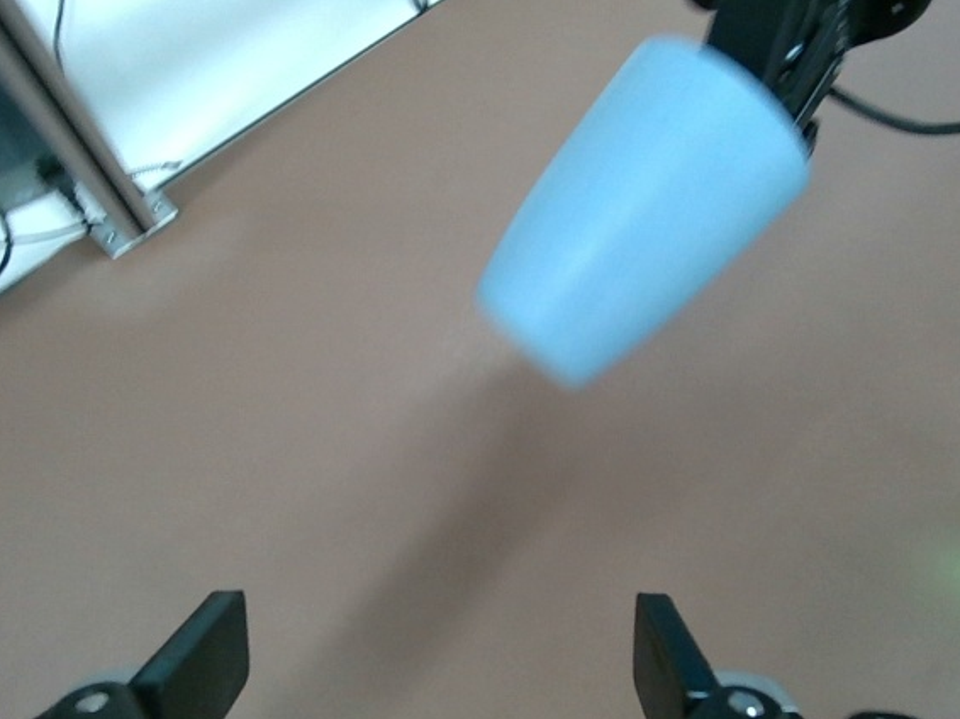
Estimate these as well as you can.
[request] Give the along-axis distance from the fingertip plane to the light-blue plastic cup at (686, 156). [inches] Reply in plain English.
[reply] The light-blue plastic cup is 5.3 inches ahead.
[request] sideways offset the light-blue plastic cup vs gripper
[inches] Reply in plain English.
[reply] Roughly 3.9 inches right for the light-blue plastic cup.
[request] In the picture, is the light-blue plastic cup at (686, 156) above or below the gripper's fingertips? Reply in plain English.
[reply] In the picture, the light-blue plastic cup at (686, 156) is above the gripper's fingertips.
